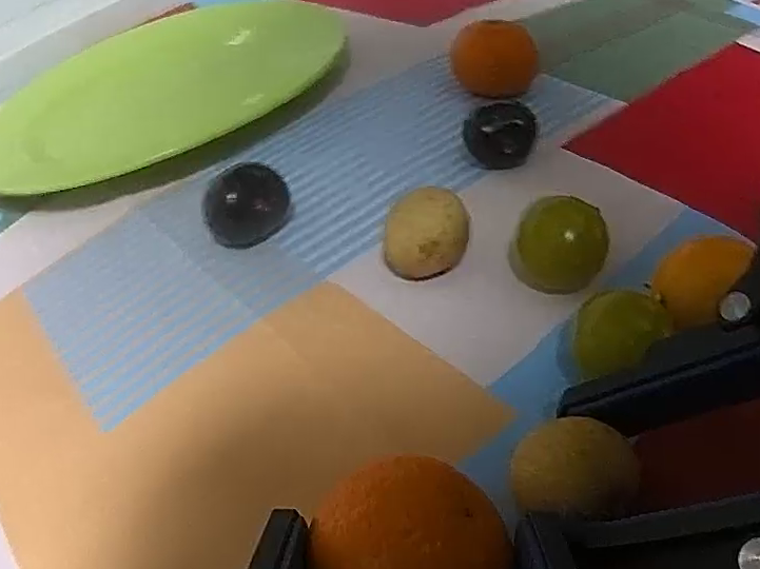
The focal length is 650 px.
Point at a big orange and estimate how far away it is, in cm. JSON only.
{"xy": [409, 553], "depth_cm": 10.2}
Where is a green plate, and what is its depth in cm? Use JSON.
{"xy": [163, 87], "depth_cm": 32.4}
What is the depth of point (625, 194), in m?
0.222
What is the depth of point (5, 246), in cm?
24.7
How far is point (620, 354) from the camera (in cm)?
14.8
